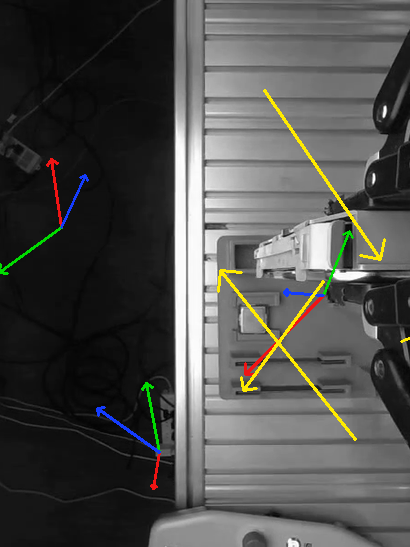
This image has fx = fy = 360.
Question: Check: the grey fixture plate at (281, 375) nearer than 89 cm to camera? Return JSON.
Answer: {"answer": true}

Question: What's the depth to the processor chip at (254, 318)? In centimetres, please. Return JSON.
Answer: {"answer_cm": 44.3}

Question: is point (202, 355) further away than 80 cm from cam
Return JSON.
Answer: {"answer": false}

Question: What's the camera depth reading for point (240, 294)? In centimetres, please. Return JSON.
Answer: {"answer_cm": 44.6}

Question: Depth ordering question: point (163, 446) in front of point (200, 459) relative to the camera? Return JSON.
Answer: {"answer": false}

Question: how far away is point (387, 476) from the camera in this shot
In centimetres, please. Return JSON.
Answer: {"answer_cm": 46.4}

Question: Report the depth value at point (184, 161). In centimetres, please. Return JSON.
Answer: {"answer_cm": 45.9}

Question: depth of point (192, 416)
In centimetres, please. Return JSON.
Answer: {"answer_cm": 46.3}

